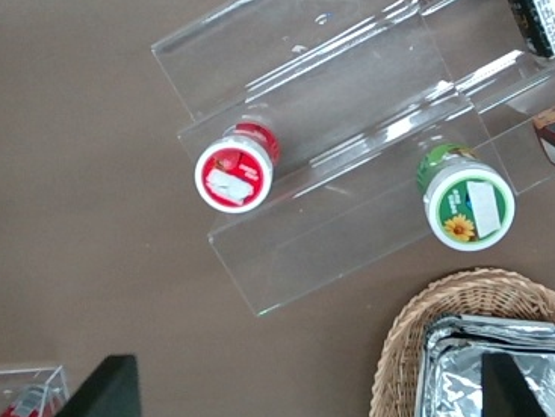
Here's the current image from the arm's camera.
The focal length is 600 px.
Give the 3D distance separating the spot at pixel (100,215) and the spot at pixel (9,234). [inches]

3.8 in

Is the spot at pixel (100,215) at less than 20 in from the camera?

no

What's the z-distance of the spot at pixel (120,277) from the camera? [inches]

25.8 in

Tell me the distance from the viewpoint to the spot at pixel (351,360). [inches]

25.9 in

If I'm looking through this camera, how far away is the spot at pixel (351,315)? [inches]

25.3 in

